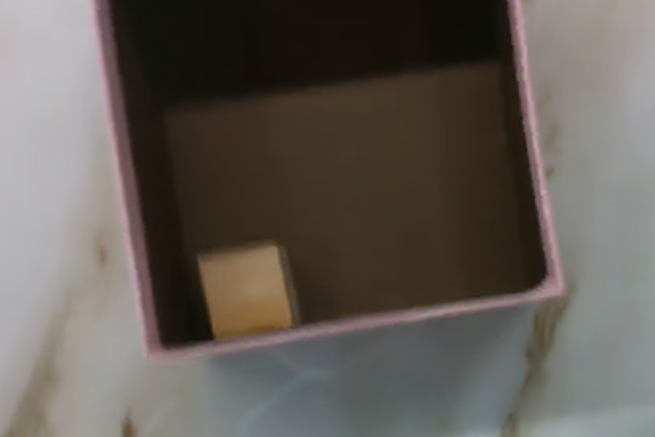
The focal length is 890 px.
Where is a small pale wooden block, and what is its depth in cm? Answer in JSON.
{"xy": [250, 304], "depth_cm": 33.9}
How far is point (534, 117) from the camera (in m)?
0.30
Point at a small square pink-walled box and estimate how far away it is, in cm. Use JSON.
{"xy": [325, 123], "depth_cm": 36.7}
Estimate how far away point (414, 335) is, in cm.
37.1
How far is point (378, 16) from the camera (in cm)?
36.7
